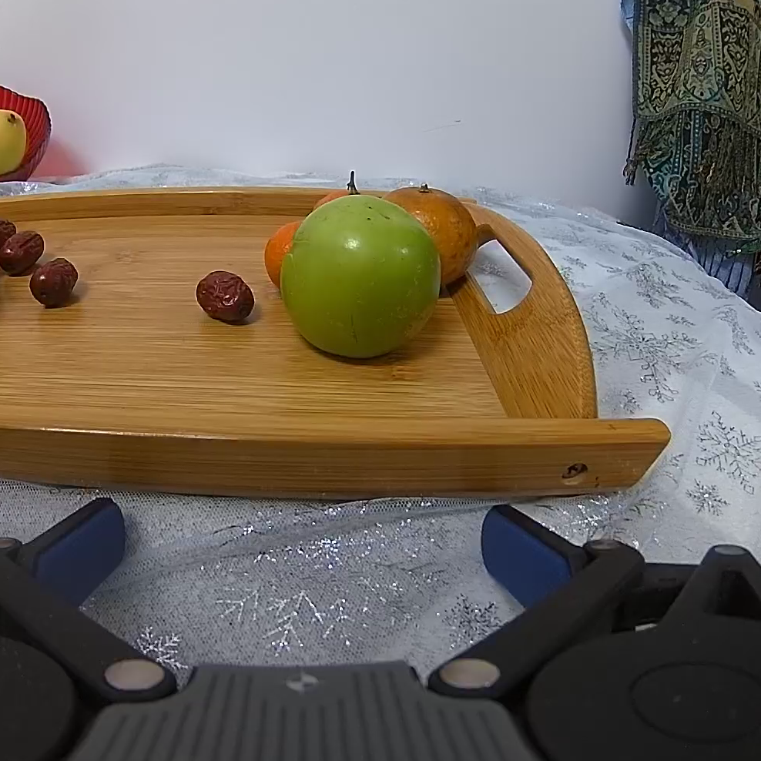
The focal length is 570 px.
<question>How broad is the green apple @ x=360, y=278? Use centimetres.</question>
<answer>6</answer>
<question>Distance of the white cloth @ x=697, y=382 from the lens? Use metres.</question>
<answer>0.23</answer>
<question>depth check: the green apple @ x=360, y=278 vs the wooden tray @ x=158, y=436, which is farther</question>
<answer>green apple</answer>
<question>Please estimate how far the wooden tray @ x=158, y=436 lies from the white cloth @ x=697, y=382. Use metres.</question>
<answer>0.24</answer>
